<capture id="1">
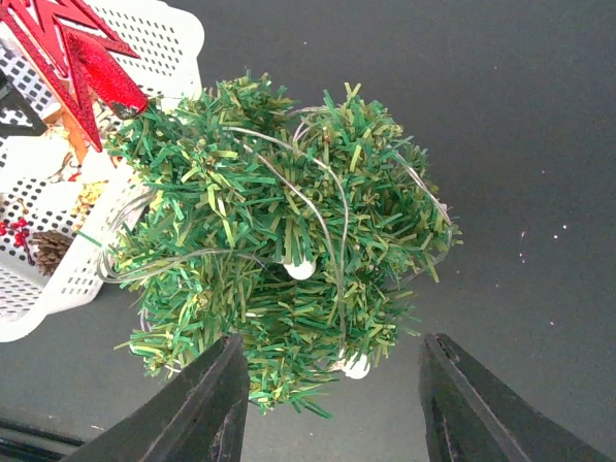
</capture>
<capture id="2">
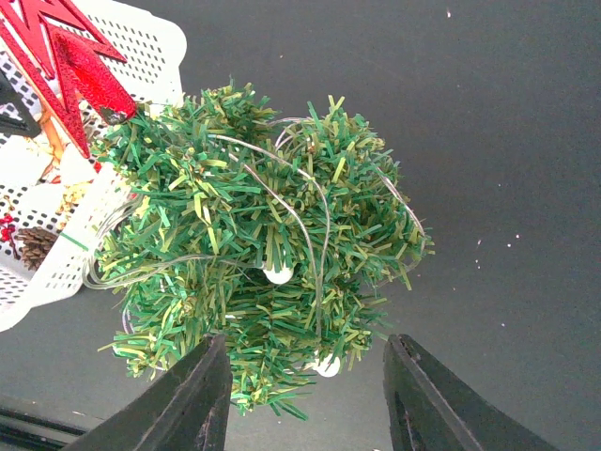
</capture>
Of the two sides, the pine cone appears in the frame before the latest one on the left.
